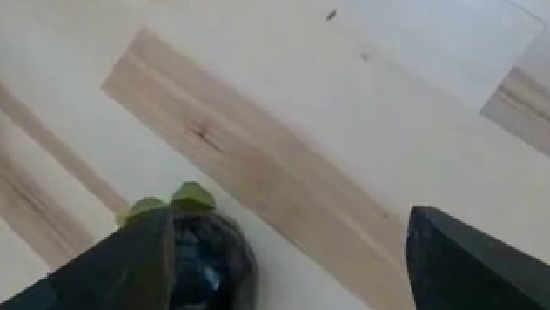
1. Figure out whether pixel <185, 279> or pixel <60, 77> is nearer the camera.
pixel <185, 279>
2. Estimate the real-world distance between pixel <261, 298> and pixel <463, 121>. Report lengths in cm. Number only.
11.5
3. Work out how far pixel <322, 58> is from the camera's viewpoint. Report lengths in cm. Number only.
25.1
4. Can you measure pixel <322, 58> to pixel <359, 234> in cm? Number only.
7.8
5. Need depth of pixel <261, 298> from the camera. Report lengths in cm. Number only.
25.4
